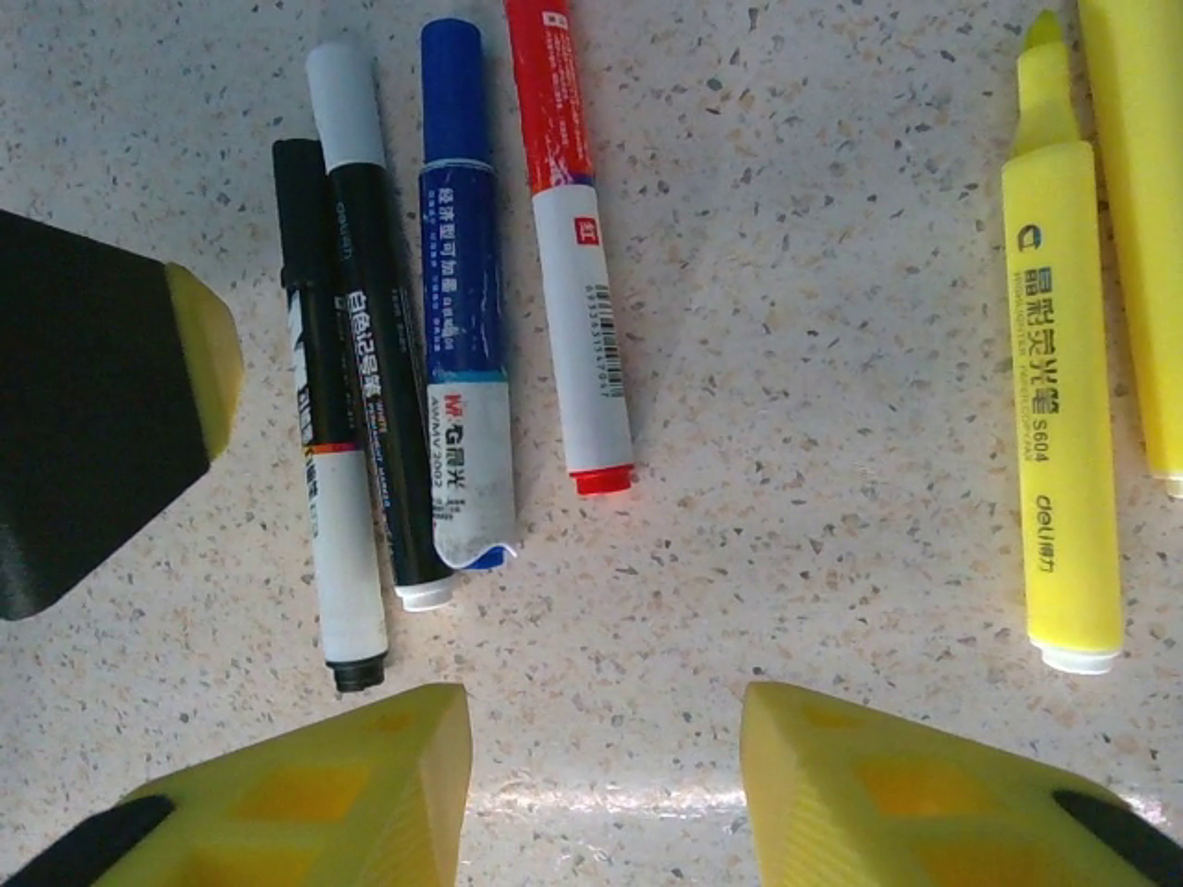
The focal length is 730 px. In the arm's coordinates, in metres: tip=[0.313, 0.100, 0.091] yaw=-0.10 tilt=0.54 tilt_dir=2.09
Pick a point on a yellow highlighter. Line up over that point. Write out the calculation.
Yellow highlighter: pixel (1048, 176)
Going straight down, the gripper lands at: (716, 588)
Error right in the image ≈ 0.064 m
Error up in the image ≈ 0.082 m
Image right, in the arm's axes = (cos(yaw), sin(yaw)) = (cos(-0.10), sin(-0.10)) = (0.995, -0.100)
Image up, in the arm's axes = (-sin(yaw), cos(yaw)) = (0.100, 0.995)
Move = error right × image right + error up × image up = 0.064 × (0.995, -0.100) + 0.082 × (0.100, 0.995) = (0.072, 0.075) m
New position = tip + move = (0.313, 0.100) + (0.072, 0.075) = (0.385, 0.175) m
Distance to move = √(0.072² + 0.075²) = 0.104 m
Lined up before the move (within 0.02 m)? 0.104 ≥ 0.02, so no
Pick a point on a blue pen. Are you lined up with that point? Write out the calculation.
Blue pen: pixel (457, 185)
Going straight down, the gripper lands at: (716, 588)
Error right in the image ≈ -0.055 m
Error up in the image ≈ 0.093 m
Image right, in the arm's axes = (cos(yaw), sin(yaw)) = (cos(-0.10), sin(-0.10)) = (0.995, -0.100)
Image up, in the arm's axes = (-sin(yaw), cos(yaw)) = (0.100, 0.995)
Move = error right × image right + error up × image up = -0.055 × (0.995, -0.100) + 0.093 × (0.100, 0.995) = (-0.045, 0.098) m
New position = tip + move = (0.313, 0.100) + (-0.045, 0.098) = (0.268, 0.198) m
Distance to move = √((-0.045)² + 0.098²) = 0.108 m
Lined up (within 0.02 m)? 0.108 ≥ 0.02, so no
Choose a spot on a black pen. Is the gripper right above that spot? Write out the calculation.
Black pen: pixel (383, 361)
Going straight down, the gripper lands at: (716, 588)
Error right in the image ≈ -0.079 m
Error up in the image ≈ 0.055 m
Image right, in the arm's axes = (cos(yaw), sin(yaw)) = (cos(-0.10), sin(-0.10)) = (0.995, -0.100)
Image up, in the arm's axes = (-sin(yaw), cos(yaw)) = (0.100, 0.995)
Move = error right × image right + error up × image up = -0.079 × (0.995, -0.100) + 0.055 × (0.100, 0.995) = (-0.073, 0.063) m
New position = tip + move = (0.313, 0.100) + (-0.073, 0.063) = (0.240, 0.163) m
Distance to move = √((-0.073)² + 0.063²) = 0.096 m
Lined up (within 0.02 m)? 0.096 ≥ 0.02, so no
